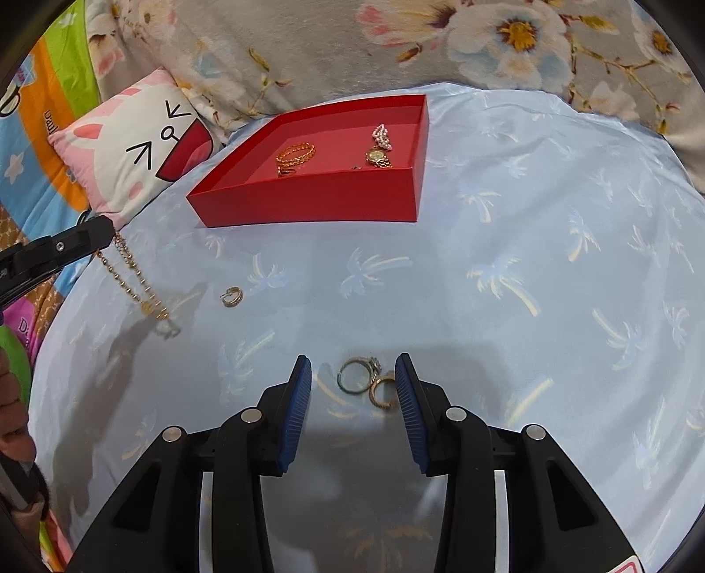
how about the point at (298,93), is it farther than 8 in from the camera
Yep
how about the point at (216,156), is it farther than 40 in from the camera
Nope
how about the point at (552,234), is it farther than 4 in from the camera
Yep
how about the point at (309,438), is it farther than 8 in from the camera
Nope
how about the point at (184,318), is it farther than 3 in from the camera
Yep
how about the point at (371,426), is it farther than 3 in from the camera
Yep
